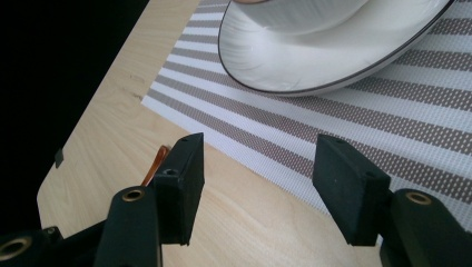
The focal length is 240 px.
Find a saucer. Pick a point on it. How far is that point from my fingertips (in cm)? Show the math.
Where the fingertips would meet: at (254, 147), depth: about 11.2 cm
Saucer: at (312, 67), depth: about 18.2 cm
Ahead = object depth - fingertip depth = 18.2 - 11.2 = 7.0 cm
Right of the fingertips: about 4.9 cm
Down from the fingertips: about -5.6 cm
Straight-line distance = sqrt(ahead^2 + right^2 + down^2) = sqrt(7.0^2 + 4.9^2 + (-5.6)^2) = 10.2 cm
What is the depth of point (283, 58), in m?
0.204
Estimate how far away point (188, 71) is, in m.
0.299
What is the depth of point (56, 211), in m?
0.379
